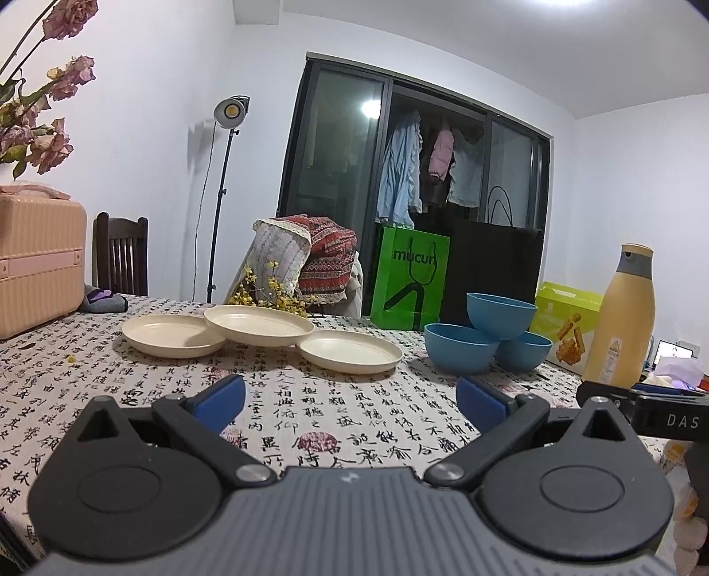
Is the distance from the camera to the spot at (182, 176) smaller than the distance from the camera to the spot at (318, 211)? Answer: Yes.
Estimate the camera's range to the spot at (280, 116). Tell me briefly. Answer: That's 6.7 ft.
Which of these is closer to the viewer: the spot at (262, 204) or the spot at (96, 155)? Tell me briefly. Answer: The spot at (96, 155), by the look of it.
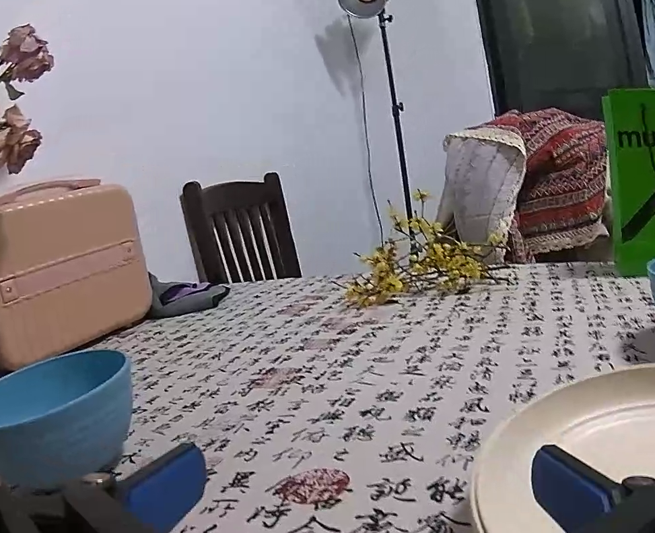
Is the distance from the camera to the spot at (238, 351) smaller than the distance from the camera to the spot at (274, 65)? Answer: Yes.
Estimate the camera's range to the spot at (455, 199). Tell me briefly. Answer: That's 4.4 ft.
Which of these is closer to the viewer: the spot at (579, 403) or the spot at (462, 157)? Tell me briefly. Answer: The spot at (579, 403), by the look of it.
